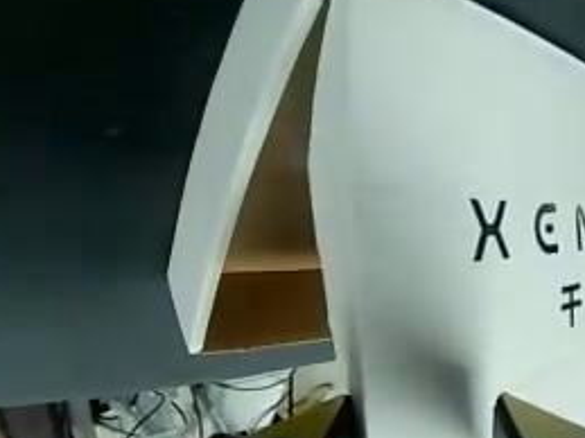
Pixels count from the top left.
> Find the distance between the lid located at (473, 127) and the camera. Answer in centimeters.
Maybe 12 cm.
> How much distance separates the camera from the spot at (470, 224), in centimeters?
I'd say 12 cm.
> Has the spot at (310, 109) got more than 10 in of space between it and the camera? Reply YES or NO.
NO
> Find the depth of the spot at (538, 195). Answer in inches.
About 5 in.
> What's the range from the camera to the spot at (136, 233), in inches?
I'd say 7 in.
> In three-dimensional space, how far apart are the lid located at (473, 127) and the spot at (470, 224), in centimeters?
It's about 3 cm.
